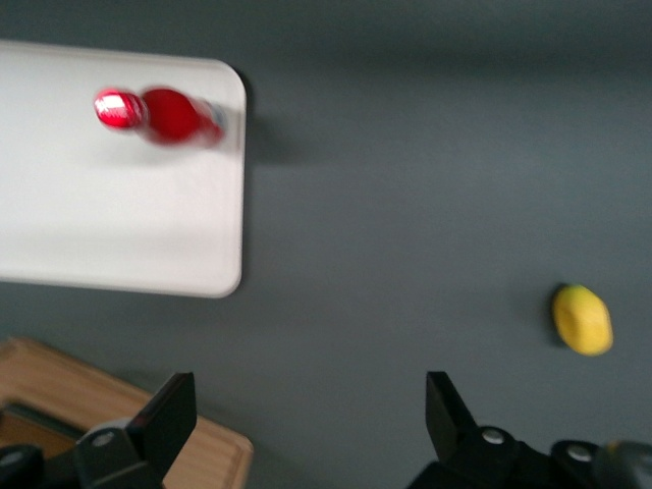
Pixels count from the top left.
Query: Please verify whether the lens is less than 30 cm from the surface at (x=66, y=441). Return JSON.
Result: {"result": false}
